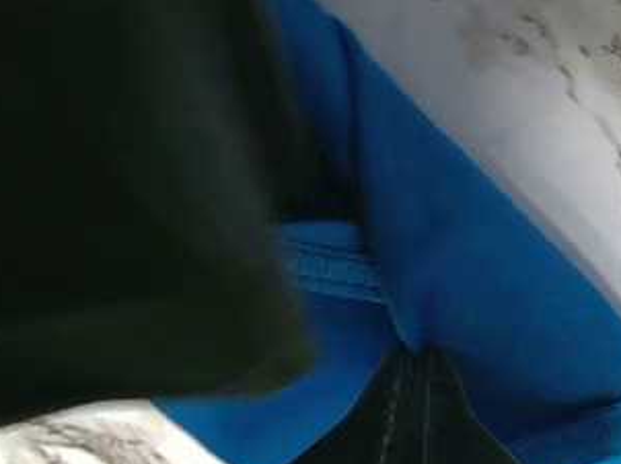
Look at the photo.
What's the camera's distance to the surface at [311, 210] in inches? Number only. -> 5.5
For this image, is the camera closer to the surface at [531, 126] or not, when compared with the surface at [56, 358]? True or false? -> false
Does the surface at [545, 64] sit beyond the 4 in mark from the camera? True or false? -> true
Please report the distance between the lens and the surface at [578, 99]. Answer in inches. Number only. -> 4.9
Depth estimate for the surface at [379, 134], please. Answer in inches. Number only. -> 5.2
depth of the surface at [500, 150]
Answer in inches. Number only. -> 5.3
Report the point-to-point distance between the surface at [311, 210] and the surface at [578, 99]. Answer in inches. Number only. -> 1.9
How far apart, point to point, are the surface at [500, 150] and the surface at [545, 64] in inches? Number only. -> 0.7
